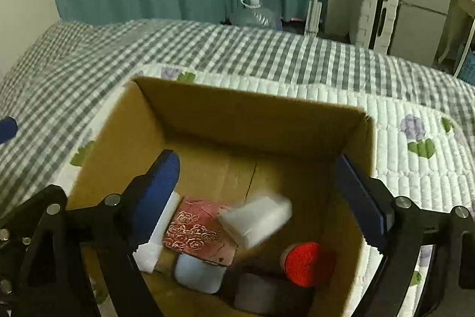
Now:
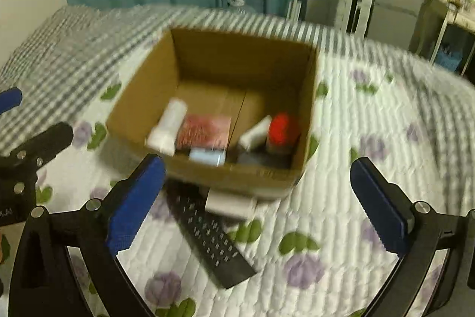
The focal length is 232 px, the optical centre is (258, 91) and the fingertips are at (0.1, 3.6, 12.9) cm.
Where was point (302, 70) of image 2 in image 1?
[344, 140]
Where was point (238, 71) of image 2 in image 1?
[243, 135]
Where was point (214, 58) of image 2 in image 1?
[206, 118]
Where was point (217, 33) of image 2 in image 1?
[202, 85]
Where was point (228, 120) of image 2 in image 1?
[231, 213]
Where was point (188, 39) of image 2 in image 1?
[163, 92]
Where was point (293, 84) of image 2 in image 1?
[325, 156]
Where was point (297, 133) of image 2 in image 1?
[330, 260]
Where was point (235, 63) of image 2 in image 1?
[238, 125]
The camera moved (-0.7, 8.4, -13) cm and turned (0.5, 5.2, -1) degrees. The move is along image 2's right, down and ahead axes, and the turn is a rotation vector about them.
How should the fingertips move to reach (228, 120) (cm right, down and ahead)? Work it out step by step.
In image 1: (231, 213)
Lens distortion: too large to triangulate
Depth by eye ~ 33.8 cm
Right of the camera = (x - centre x) * depth / focal length = (228 - 258) * 33.8 / 232 = -4.4 cm
Down from the camera = (y - centre y) * depth / focal length = (120 - 91) * 33.8 / 232 = 4.2 cm
From the fingertips = (right, down, depth) - fingertips = (-4.4, 4.2, 33.8) - (0.1, 3.6, 12.9) = (-4.5, 0.6, 20.9) cm
Would the fingertips close on that exact spot? no
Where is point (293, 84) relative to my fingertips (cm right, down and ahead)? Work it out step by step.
In image 1: (325, 156)
Lens distortion: small
Without the rotation = (325, 156) rotated by (-0.5, -5.2, 1) degrees = (302, 158)
Parallax in y = 158 - 84 = 74 px
Pixels from centre = 158 - 91 = 67 px
Depth = (focal length * move down - pixels from centre * move ahead) / parallax = (232 * 8.4 - 67 * (-13)) / 74 = (1948.8 - (-871)) / 74 = 2819.8 / 74 = 38.1 cm
Right of the camera = (x - centre x) * depth / focal length = (293 - 258) * 38.1 / 232 = 5.7 cm
Down from the camera = (y - centre y) * depth / focal length = (84 - 91) * 38.1 / 232 = -1.1 cm
From the fingertips = (right, down, depth) - fingertips = (5.7, -1.1, 38.1) - (0.1, 3.6, 12.9) = (5.6, -4.7, 25.2) cm
Would the fingertips close on that exact spot? no
